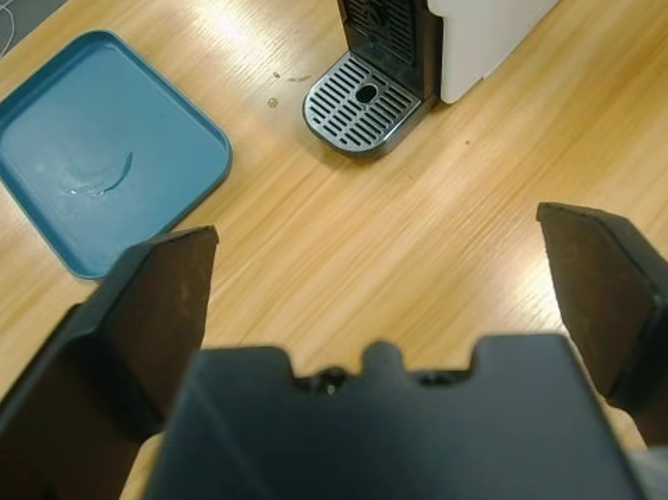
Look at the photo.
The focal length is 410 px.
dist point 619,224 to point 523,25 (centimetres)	32
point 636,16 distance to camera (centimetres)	34
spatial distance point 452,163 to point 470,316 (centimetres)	13
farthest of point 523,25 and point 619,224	point 523,25
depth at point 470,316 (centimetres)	30
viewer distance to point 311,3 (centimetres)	42
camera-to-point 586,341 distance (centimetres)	9
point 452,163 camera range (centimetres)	33
